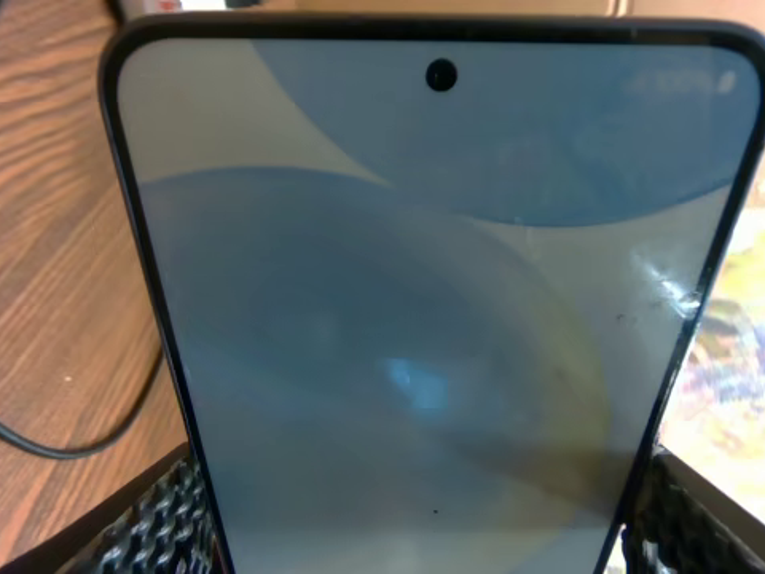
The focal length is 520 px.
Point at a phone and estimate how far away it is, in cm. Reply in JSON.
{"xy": [434, 193], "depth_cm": 6.3}
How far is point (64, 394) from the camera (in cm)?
26.3
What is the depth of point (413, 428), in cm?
8.1
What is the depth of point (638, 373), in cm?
7.5
